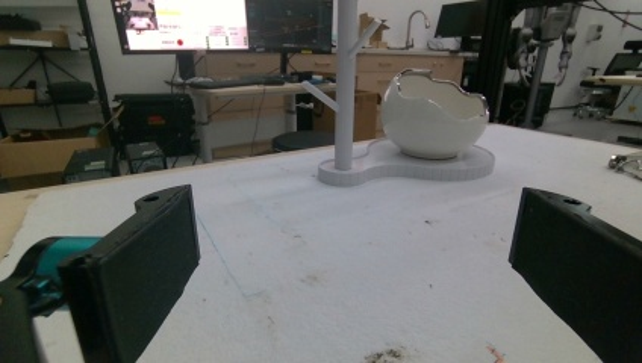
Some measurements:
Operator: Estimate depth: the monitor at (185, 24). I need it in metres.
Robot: 1.518 m.
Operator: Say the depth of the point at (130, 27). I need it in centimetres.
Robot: 139.8 cm.
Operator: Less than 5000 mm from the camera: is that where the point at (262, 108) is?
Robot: Yes.
